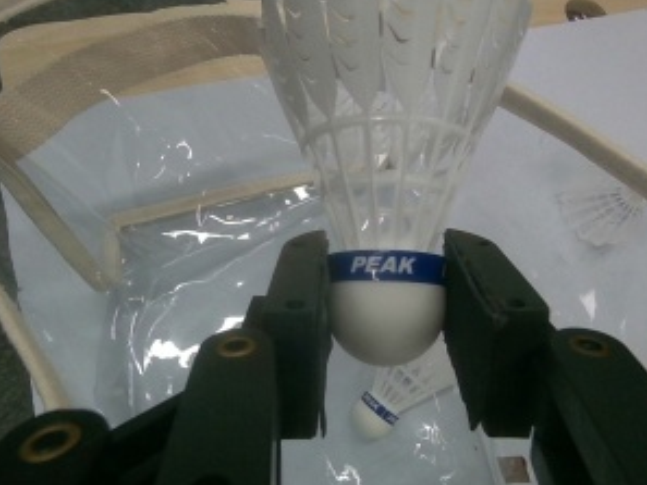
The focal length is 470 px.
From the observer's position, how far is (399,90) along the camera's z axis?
2.90 inches

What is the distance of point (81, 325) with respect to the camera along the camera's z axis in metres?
0.305

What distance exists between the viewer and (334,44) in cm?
7.4

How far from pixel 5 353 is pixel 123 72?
0.991 meters

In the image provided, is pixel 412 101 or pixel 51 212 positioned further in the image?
pixel 51 212

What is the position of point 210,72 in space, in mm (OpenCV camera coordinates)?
(-89, -134, 375)

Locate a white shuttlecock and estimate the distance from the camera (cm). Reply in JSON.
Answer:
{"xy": [386, 166], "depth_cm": 7.8}

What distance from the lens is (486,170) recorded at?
37.8cm

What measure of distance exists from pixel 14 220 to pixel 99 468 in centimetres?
31.9

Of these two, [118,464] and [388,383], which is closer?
[118,464]

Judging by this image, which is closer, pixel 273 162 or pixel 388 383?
pixel 388 383

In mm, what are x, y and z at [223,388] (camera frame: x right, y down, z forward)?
(-13, 19, 62)

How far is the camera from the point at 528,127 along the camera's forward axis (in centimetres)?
39.8

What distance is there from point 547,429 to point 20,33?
0.456 metres

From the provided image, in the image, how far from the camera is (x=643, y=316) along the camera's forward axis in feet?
1.156

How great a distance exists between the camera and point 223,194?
1.123 feet

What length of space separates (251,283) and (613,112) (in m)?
0.356

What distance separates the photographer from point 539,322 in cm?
7.2
